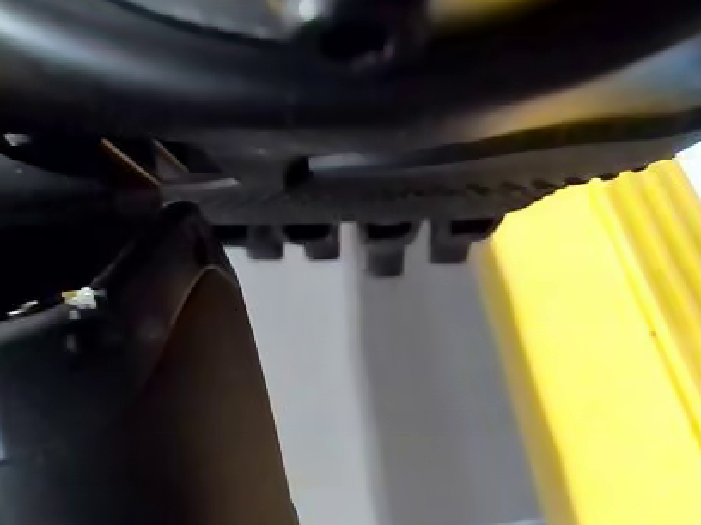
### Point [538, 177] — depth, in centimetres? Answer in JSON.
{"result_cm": 7.9}

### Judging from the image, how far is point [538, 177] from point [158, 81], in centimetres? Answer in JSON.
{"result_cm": 5.3}

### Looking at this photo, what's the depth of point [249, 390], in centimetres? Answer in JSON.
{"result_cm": 7.8}

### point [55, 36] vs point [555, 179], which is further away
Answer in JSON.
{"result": "point [555, 179]"}

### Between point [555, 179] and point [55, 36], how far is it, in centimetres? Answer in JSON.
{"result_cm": 6.8}

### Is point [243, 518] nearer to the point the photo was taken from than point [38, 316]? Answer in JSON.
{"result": false}

